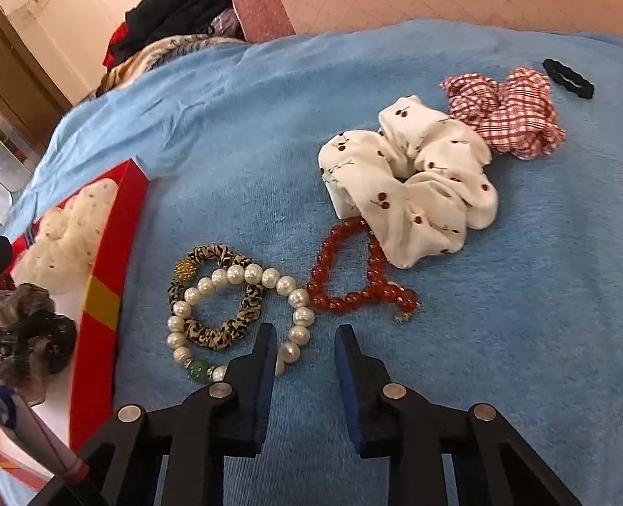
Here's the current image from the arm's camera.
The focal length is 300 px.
The cherry-print scrunchie is how far from the camera?
12.0 centimeters.
The point at <492, 131> or the point at <142, 193>: which one is farther away from the camera?
The point at <142, 193>.
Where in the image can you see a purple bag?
Not visible.
Check if the point at <133, 412> is closer to camera than the point at <370, 149>. Write 1 for yes and 0 for no.
1
Where in the image do you see a red checked scrunchie, and how far from the camera (in centimeters)?
<509, 113>, 11.4 centimeters
distance from camera to the tray at <112, 260>?
17.2 centimeters.
